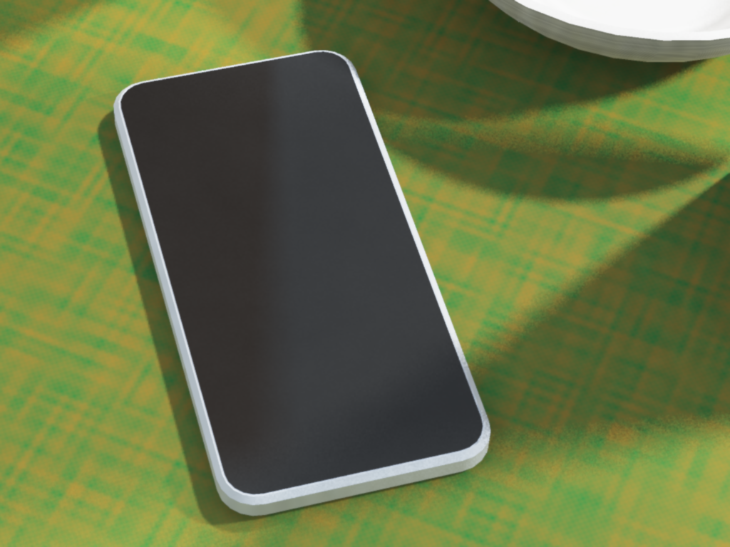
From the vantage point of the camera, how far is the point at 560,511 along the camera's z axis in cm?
53.1

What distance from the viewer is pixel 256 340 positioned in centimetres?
55.0

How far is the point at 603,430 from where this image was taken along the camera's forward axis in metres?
0.546

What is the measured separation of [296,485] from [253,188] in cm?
9.6

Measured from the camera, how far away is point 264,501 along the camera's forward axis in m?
0.522

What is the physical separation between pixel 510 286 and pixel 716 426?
6.8 centimetres

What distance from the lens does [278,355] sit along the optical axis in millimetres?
547

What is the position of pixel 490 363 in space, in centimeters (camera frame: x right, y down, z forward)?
(3.3, 2.4, 55.8)

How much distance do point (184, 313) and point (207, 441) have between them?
4.0 centimetres

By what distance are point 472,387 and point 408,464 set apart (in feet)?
0.095

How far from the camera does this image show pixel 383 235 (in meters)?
0.573

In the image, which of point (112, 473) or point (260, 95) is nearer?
point (112, 473)

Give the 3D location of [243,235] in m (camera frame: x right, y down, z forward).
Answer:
(-0.032, -0.010, 0.571)

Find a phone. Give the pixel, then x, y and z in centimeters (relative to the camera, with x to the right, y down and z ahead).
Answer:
(296, 285), at (-1.8, 0.3, 56.2)

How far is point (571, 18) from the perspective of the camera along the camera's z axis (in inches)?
22.77

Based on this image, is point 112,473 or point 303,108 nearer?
point 112,473

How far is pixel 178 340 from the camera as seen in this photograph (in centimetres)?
55.1
